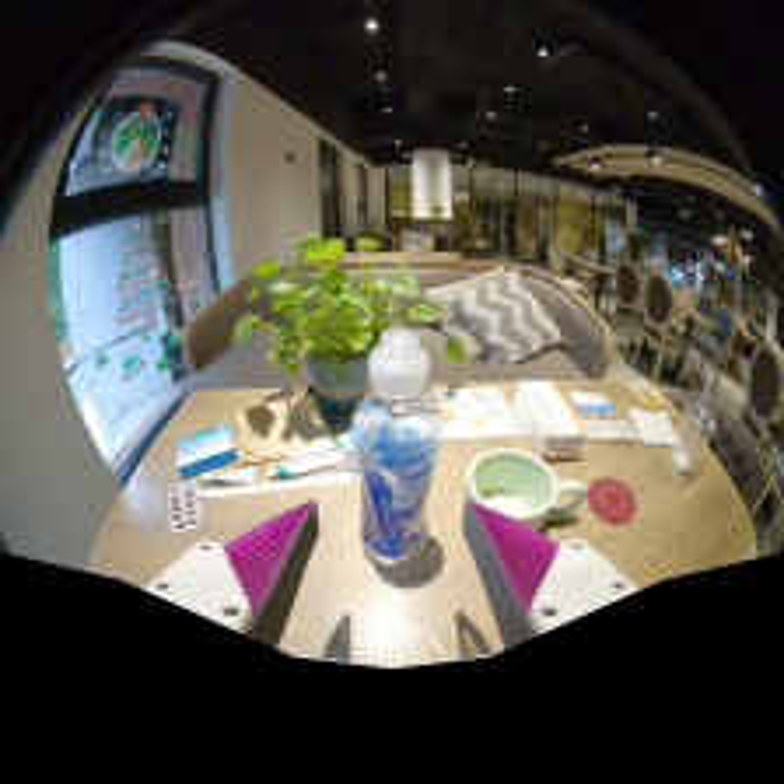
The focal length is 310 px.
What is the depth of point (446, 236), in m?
3.872
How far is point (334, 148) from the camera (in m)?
3.114
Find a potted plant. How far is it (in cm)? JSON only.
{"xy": [334, 327], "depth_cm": 42.7}
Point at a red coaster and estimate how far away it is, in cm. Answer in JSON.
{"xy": [614, 502], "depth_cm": 32.9}
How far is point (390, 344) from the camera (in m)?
0.201
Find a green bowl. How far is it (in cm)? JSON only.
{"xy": [516, 484], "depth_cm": 34.5}
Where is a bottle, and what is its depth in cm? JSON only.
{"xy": [397, 449], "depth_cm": 20.7}
